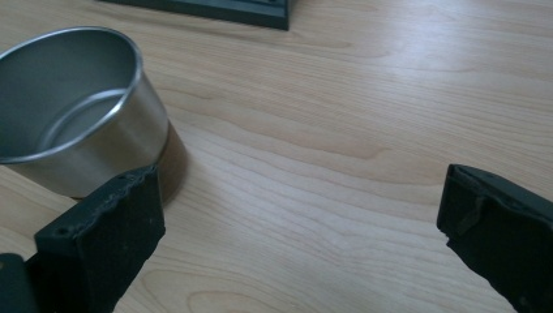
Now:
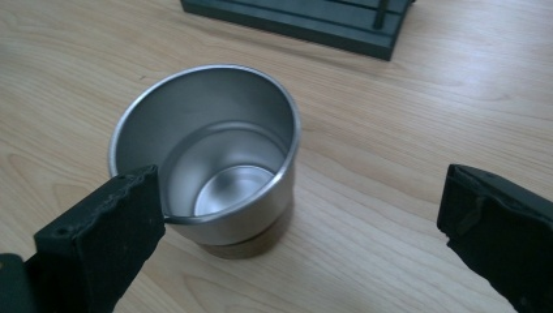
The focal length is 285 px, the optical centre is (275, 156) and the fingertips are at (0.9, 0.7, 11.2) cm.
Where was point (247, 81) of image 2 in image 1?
[111, 44]
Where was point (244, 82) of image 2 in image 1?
[110, 46]
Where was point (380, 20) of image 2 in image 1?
out of view
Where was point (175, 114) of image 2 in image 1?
[46, 81]
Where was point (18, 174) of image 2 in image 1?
out of view
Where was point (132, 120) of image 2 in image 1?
out of view
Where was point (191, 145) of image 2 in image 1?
[76, 115]
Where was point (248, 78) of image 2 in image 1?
[111, 41]
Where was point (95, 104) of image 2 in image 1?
out of view
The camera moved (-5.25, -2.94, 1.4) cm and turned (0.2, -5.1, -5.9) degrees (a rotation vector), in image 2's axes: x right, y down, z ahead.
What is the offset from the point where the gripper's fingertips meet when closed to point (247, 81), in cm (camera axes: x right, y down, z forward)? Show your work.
Match in image 1: (111, 44)
Lens distortion: small
Without the rotation = (111, 44) rotated by (-0.2, 5.1, 5.9) degrees = (155, 36)
Shift in x = 155 - 247 = -92 px
Pixels from centre = 155 - 275 = -120 px
Depth = (focal length * move right - pixels from centre * move ahead) / shift = (285 * (-5.25) - (-120) * 1.4) / (-92) = (-1496.25 - (-168)) / (-92) = -1328.25 / (-92) = 14.4 cm
Right of the camera = (x - centre x) * depth / focal length = (247 - 275) * 14.4 / 285 = -1.4 cm
Down from the camera = (y - centre y) * depth / focal length = (81 - 156) * 14.4 / 285 = -3.8 cm
Offset = (right, down, depth) - fingertips = (-1.4, -3.8, 14.4) - (0.9, 0.7, 11.2) = (-2.3, -4.5, 3.2) cm
Between the fingers? no
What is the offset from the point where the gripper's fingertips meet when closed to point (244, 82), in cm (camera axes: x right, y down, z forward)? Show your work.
Match in image 1: (110, 46)
Lens distortion: small
Without the rotation = (110, 46) rotated by (-0.2, 5.1, 5.9) degrees = (154, 38)
Shift in x = 154 - 244 = -90 px
Pixels from centre = 154 - 275 = -121 px
Depth = (focal length * move right - pixels from centre * move ahead) / shift = (285 * (-5.25) - (-121) * 1.4) / (-90) = (-1496.25 - (-169.4)) / (-90) = -1326.85 / (-90) = 14.7 cm
Right of the camera = (x - centre x) * depth / focal length = (244 - 275) * 14.7 / 285 = -1.6 cm
Down from the camera = (y - centre y) * depth / focal length = (82 - 156) * 14.7 / 285 = -3.8 cm
Offset = (right, down, depth) - fingertips = (-1.6, -3.8, 14.7) - (0.9, 0.7, 11.2) = (-2.5, -4.5, 3.5) cm
Between the fingers? no
